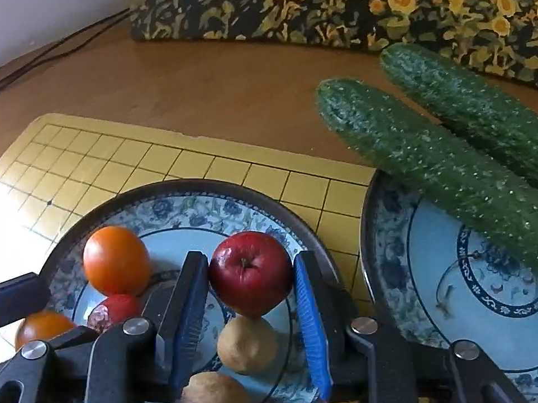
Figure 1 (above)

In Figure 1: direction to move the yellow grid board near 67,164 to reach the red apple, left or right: right
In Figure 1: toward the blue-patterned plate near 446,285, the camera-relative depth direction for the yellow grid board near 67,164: closer
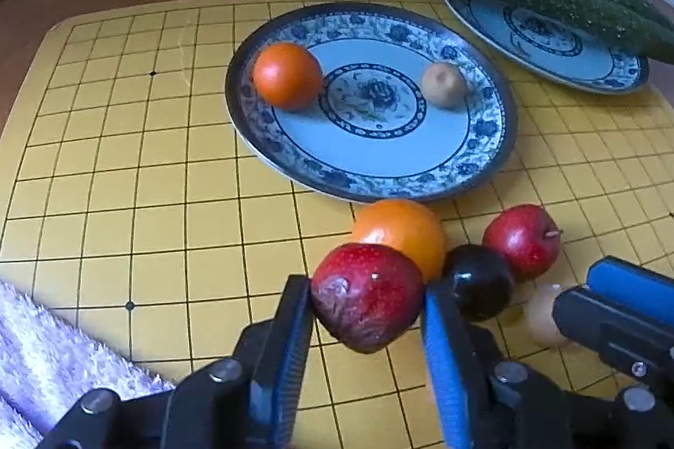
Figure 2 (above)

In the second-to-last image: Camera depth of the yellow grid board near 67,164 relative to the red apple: farther.
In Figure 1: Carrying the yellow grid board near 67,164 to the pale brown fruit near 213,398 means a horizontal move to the right in the frame.
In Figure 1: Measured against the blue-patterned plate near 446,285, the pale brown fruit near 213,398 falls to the left in the image.
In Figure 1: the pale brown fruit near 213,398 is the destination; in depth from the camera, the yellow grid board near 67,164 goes closer
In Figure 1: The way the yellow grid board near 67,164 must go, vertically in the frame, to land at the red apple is down.
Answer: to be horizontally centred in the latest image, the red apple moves left.
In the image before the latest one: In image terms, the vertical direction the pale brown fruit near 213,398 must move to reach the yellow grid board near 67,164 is up.
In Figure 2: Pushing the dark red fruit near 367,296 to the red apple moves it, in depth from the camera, farther
